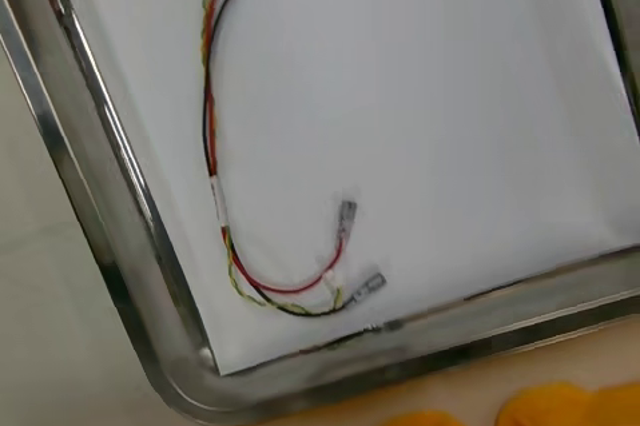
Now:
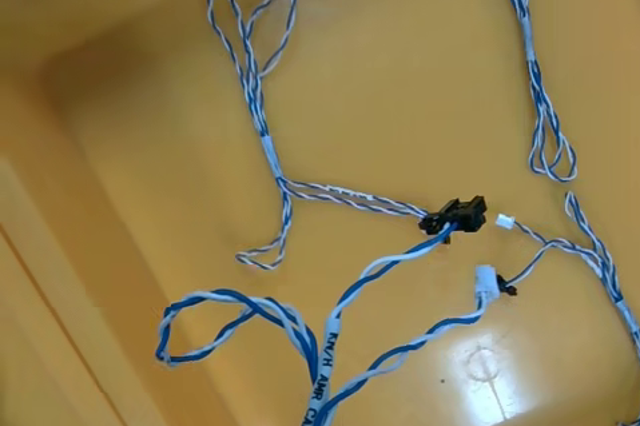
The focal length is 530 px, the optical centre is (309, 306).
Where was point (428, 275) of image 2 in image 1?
out of view
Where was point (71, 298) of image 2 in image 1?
out of view
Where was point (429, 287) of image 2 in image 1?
out of view
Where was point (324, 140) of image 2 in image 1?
out of view
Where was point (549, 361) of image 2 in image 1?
out of view
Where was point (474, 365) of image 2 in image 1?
out of view
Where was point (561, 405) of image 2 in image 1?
out of view
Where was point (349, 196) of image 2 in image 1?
out of view
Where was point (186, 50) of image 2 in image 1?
out of view
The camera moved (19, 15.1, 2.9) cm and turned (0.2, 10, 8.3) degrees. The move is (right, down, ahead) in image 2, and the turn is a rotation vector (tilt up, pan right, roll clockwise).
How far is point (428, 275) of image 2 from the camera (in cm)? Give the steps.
In image 1: out of view, so can't triangulate
Depth ≈ 26.5 cm
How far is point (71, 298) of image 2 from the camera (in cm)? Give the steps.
In image 1: out of view, so can't triangulate
Depth ≈ 20.3 cm
